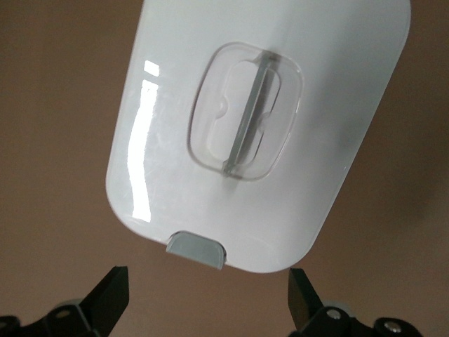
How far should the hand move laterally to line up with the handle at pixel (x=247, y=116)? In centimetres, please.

right: 3.0 cm

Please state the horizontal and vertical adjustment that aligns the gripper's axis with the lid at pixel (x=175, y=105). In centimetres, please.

left: 4.0 cm, up: 11.7 cm

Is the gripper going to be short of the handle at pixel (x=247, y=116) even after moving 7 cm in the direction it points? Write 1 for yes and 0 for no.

1

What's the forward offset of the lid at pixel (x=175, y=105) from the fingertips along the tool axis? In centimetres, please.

11.3 cm

